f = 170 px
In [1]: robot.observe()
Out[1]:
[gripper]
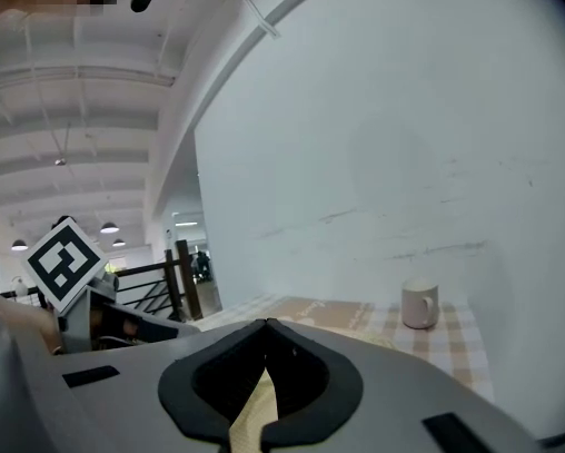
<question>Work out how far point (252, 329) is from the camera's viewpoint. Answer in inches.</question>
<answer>~3.4 inches.</answer>
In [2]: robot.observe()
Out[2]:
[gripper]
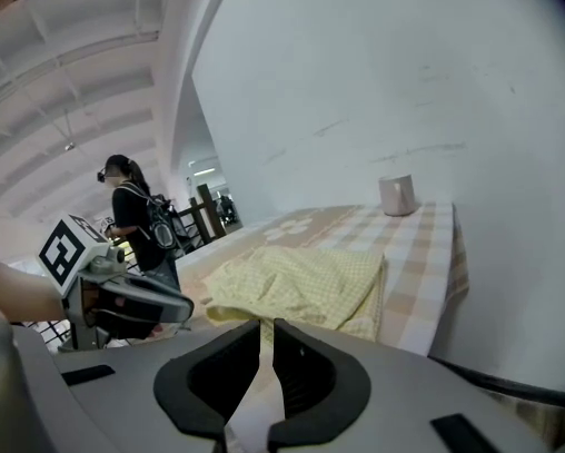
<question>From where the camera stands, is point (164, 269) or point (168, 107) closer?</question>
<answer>Point (164, 269).</answer>
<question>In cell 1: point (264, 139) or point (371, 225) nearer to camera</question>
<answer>Point (371, 225).</answer>
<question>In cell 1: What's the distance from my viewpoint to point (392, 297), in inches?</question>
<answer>~16.6 inches.</answer>
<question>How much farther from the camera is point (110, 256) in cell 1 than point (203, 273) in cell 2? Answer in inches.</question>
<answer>123.3 inches.</answer>
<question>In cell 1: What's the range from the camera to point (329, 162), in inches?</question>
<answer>~21.0 inches.</answer>
